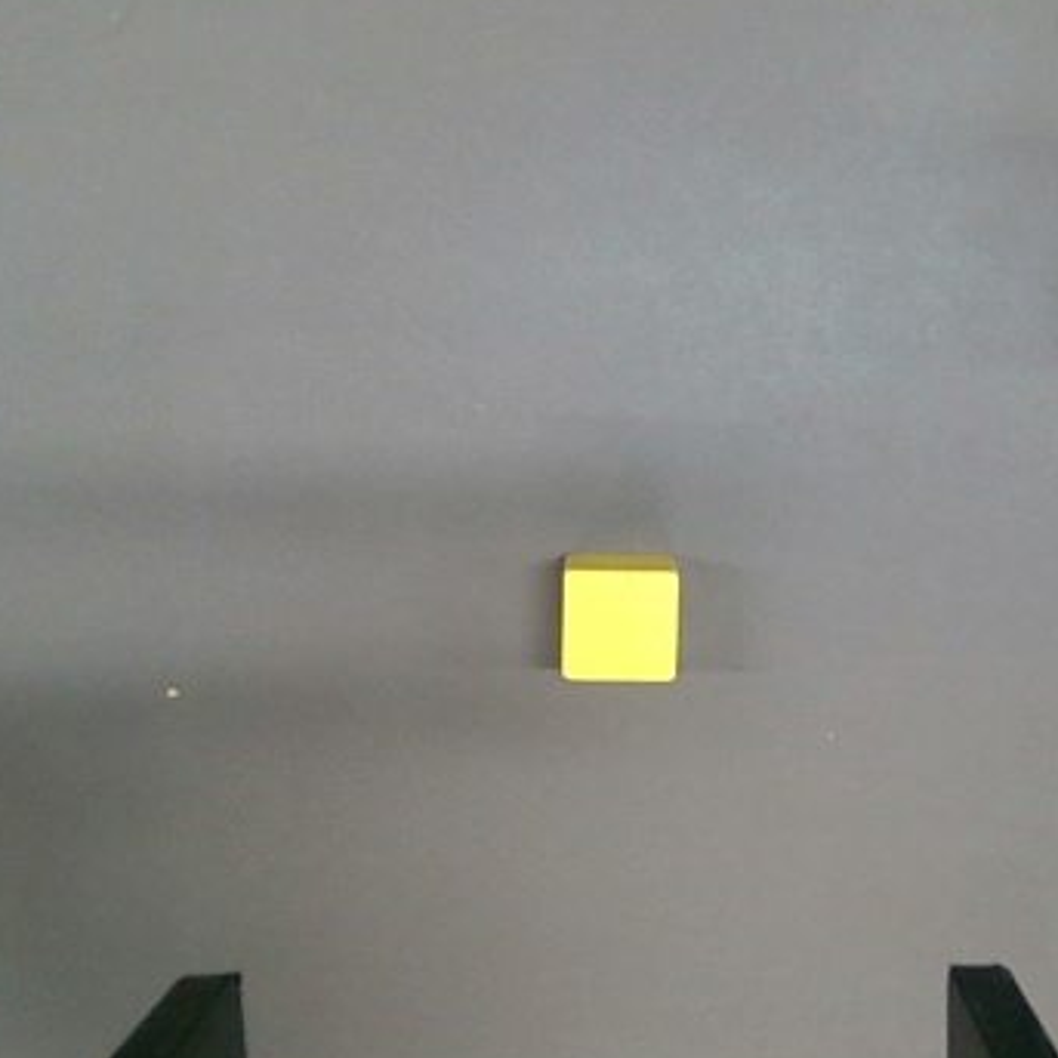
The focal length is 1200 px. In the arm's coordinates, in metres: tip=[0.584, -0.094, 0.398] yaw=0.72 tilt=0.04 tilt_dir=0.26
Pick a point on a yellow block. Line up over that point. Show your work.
Yellow block: at (618, 596)
Spot straight below the gripper: (611, 584)
Offset right in the picture ≈ 0.003 m
Offset up in the picture ≈ -0.005 m
Picture right, in the arm's axes = (cos(yaw), sin(yaw)) = (cos(0.72), sin(0.72)) = (0.752, 0.659)
Picture up, in the arm's axes = (-sin(yaw), cos(yaw)) = (-0.659, 0.752)
Move = offset right × picture right + offset up × picture up = 0.003 × (0.752, 0.659) + (-0.005) × (-0.659, 0.752) = (0.006, -0.002) m
Target = tip + move = (0.584, -0.094) + (0.006, -0.002) = (0.590, -0.096) m
Length of the move = √(0.006² + (-0.002)²) = 0.006 m
Lined up already (within 0.02 m)? 0.006 < 0.02, so yes
